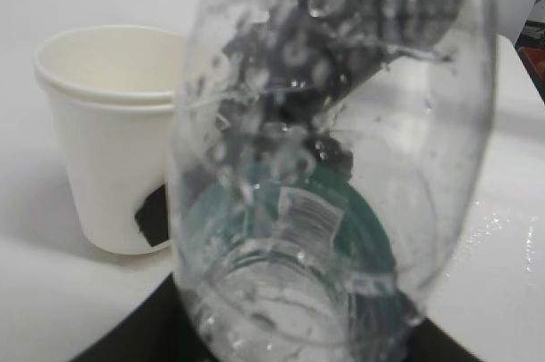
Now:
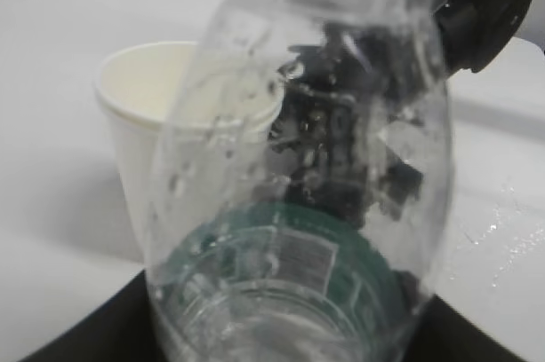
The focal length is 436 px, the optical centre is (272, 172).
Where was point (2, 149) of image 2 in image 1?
out of view
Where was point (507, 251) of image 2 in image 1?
[459, 243]
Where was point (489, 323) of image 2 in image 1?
[436, 313]
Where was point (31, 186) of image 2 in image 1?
out of view
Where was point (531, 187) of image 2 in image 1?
[488, 181]
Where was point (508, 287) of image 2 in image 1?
[457, 278]
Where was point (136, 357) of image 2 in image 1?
on the gripper
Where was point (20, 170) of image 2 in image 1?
out of view
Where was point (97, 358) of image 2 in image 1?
on the gripper
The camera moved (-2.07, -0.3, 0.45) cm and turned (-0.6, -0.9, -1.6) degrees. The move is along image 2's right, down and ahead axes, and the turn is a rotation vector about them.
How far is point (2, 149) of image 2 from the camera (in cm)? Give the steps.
Match in image 1: out of view, so can't triangulate
Depth by eye ≈ 26.0 cm
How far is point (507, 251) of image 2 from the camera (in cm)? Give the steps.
Match in image 1: (459, 243)
Lens distortion: small
Corrected for the turn = (459, 243) rotated by (0.6, 0.9, 1.6) degrees = (465, 244)
Parallax in x = 465 - 507 = -42 px
Pixels from centre = 465 - 272 = 193 px
Depth = (focal length × move right - pixels from centre × move ahead) / parallax = (436 × (-2.07) - 193 × 0.45) / (-42) = (-902.52 - 86.85) / (-42) = -989.37 / (-42) = 23.6 cm
